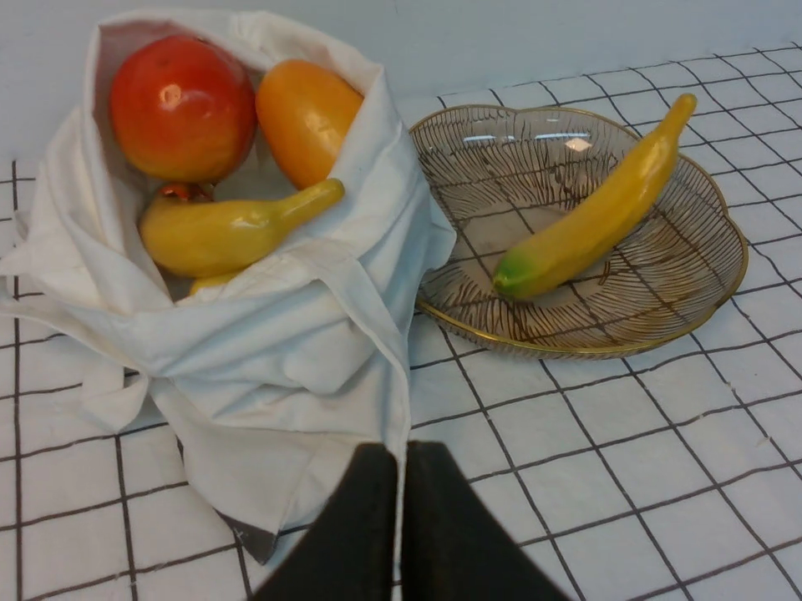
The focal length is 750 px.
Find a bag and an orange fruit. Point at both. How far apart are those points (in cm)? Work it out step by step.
Bag: at (267, 335), depth ≈ 35.1 cm
Orange fruit: at (306, 118), depth ≈ 37.9 cm
Offset across the image ≈ 10.9 cm
Depth offset = 37.9 − 35.1 = 2.8 cm
Straight-line distance = √(offset across the image² + depth offset²) = √(10.9² + 2.8²) = 11.3 cm
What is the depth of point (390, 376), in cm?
39.7
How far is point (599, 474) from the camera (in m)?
0.390
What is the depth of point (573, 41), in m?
0.665
